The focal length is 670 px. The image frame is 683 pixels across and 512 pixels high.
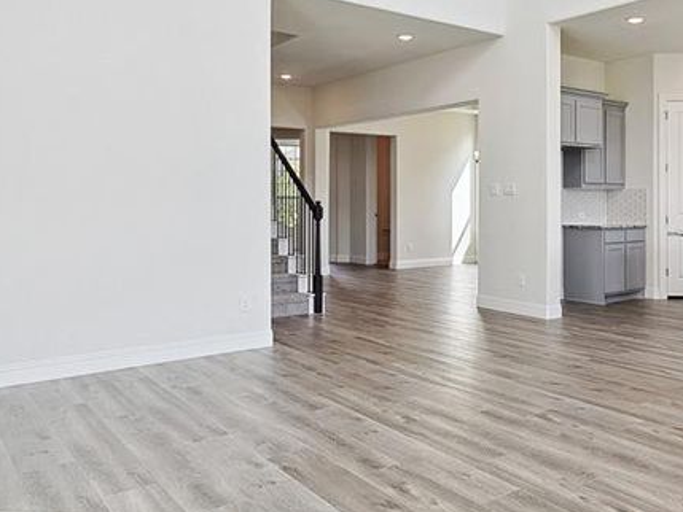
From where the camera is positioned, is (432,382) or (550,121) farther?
(550,121)

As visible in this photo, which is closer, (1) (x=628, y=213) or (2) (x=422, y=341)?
(2) (x=422, y=341)

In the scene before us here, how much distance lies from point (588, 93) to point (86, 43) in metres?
5.15

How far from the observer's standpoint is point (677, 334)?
5.49 m

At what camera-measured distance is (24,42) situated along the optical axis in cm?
468

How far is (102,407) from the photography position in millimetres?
4199

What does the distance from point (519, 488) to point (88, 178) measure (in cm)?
359

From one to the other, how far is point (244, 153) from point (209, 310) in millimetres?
1240

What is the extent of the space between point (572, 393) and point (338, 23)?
4325 millimetres

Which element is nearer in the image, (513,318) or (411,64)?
(513,318)

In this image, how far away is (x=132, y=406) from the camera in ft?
13.8

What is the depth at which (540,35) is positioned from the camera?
250 inches

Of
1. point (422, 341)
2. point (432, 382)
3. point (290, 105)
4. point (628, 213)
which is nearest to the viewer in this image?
point (432, 382)

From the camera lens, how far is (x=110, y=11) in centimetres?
491

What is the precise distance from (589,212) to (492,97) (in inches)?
86.5

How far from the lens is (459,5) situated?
21.2ft

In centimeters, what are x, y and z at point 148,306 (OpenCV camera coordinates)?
(-132, 33, 522)

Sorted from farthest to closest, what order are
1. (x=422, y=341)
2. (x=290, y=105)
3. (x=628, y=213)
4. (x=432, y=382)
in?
(x=290, y=105), (x=628, y=213), (x=422, y=341), (x=432, y=382)

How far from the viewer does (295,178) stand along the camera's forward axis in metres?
7.08

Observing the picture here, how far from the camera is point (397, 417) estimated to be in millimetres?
3692

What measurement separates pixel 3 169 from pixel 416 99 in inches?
188

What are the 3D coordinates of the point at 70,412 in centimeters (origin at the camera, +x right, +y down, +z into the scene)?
(-143, 84, 414)

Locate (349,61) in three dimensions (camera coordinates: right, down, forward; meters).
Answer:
(0.13, -2.47, 8.39)
